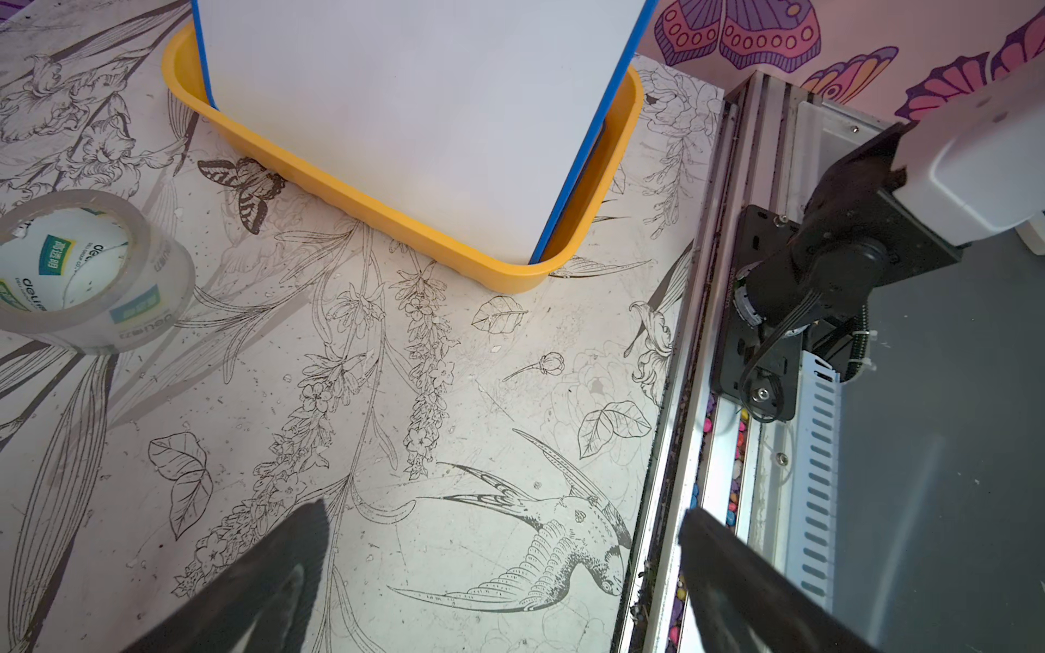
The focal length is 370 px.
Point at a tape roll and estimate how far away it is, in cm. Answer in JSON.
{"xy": [96, 275], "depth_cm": 28.9}
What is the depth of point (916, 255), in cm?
22.1
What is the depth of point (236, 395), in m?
0.275
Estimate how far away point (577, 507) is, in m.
0.280
